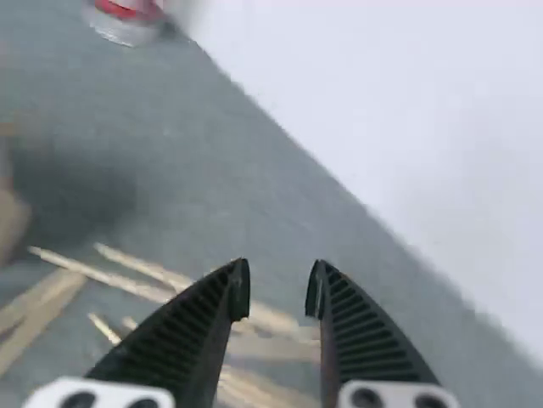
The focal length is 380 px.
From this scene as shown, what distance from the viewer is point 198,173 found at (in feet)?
1.27

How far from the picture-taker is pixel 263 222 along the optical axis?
1.287 ft

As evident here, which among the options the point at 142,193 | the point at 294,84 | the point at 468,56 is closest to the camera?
the point at 468,56

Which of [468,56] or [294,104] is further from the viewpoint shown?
[294,104]

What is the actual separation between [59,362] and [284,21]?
354 mm

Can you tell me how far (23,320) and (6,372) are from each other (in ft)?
0.12

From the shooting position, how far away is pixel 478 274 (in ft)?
1.46

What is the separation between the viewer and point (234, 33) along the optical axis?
0.42 meters

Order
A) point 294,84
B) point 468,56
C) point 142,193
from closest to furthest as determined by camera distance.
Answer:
point 468,56, point 142,193, point 294,84

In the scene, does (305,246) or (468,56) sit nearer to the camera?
(468,56)

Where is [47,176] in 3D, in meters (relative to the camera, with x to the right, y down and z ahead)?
(-0.203, -0.025, 0.336)

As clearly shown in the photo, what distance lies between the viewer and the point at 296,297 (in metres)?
0.37

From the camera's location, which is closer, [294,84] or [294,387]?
[294,387]

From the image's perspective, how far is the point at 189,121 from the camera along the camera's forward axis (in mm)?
411

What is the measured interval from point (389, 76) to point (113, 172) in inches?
10.68

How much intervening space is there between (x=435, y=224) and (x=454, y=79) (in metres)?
0.17

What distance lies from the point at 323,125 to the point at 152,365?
377mm

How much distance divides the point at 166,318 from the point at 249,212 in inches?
11.76

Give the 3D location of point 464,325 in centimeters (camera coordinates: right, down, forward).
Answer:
(20.8, 13.6, 43.3)

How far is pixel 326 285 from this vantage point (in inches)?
4.69

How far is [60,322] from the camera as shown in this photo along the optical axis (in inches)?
11.61

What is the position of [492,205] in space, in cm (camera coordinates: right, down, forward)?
(20.9, 0.1, 37.7)

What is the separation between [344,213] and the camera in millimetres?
435
